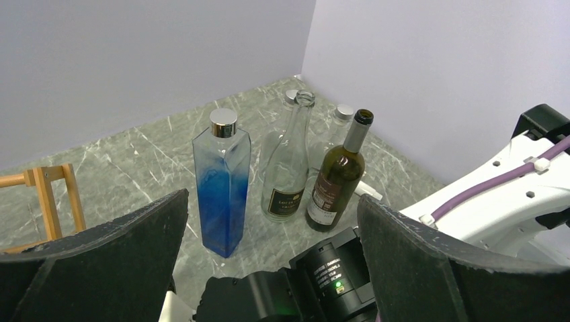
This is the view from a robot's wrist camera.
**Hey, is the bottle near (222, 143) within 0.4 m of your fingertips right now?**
Yes.

